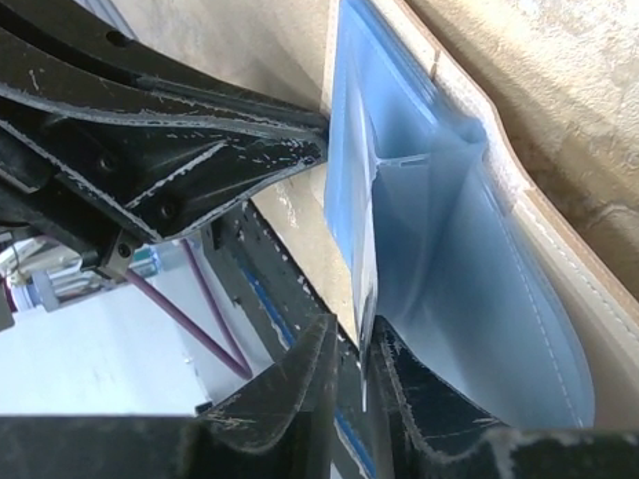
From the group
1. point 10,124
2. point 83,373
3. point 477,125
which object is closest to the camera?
point 477,125

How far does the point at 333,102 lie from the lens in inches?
6.83

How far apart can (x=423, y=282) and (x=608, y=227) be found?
0.189 ft

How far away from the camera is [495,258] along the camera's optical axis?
124 mm

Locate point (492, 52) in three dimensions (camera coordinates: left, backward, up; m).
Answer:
(-0.039, -0.122, 0.043)

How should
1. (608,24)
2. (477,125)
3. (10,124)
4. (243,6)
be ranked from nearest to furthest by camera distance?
(608,24), (477,125), (10,124), (243,6)

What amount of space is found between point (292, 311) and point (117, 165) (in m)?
0.144

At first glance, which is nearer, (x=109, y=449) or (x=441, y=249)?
(x=109, y=449)

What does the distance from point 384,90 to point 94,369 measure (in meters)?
2.914

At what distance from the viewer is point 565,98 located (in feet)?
0.356

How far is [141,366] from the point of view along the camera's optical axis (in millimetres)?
2756

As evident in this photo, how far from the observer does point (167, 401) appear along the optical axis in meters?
2.657

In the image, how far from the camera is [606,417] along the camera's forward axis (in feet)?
0.370

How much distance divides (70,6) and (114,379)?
9.166 ft

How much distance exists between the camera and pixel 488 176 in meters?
0.121

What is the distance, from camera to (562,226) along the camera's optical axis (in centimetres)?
11.2

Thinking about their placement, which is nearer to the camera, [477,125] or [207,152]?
[477,125]

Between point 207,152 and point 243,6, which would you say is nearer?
point 207,152

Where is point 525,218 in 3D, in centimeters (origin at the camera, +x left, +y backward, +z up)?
(-4.4, -11.5, 0.5)

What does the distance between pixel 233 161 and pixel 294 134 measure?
0.089 ft

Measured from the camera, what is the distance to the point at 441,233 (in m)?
0.141

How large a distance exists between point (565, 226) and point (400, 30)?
0.215 feet

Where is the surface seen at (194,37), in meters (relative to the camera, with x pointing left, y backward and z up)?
(0.071, -0.316, 0.115)
